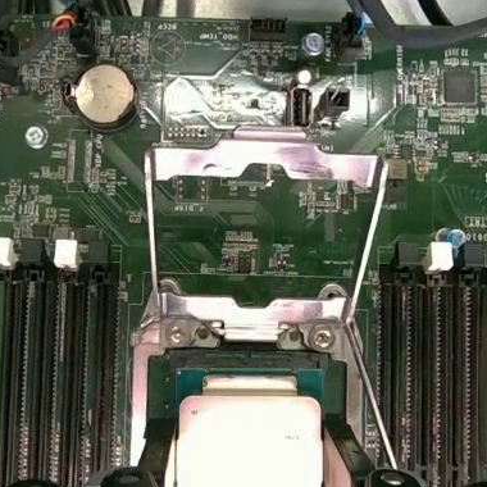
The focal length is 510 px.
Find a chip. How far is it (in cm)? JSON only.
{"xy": [459, 80], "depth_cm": 17.6}
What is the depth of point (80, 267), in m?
0.160
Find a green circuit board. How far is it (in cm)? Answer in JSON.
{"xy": [256, 237], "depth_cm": 17.2}
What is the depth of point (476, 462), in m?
0.162
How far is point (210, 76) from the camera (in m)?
0.176
